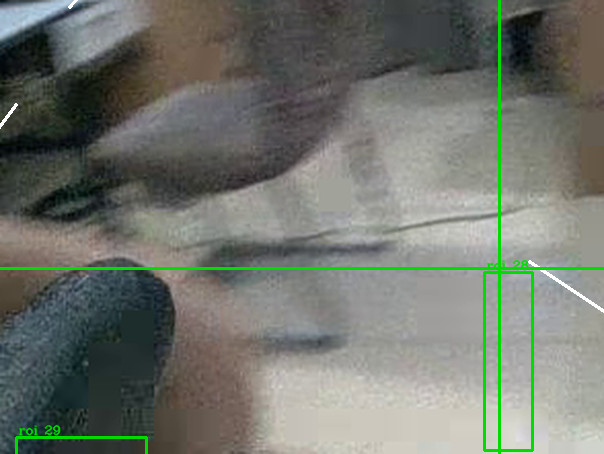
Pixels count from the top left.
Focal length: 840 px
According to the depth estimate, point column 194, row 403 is 28 inches from the camera.
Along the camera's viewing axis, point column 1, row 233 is 29 inches out.
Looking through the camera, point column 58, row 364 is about 3 inches away.
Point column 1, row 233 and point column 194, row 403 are 9 inches apart.
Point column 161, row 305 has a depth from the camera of 4 inches.
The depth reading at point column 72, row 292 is 3 inches.
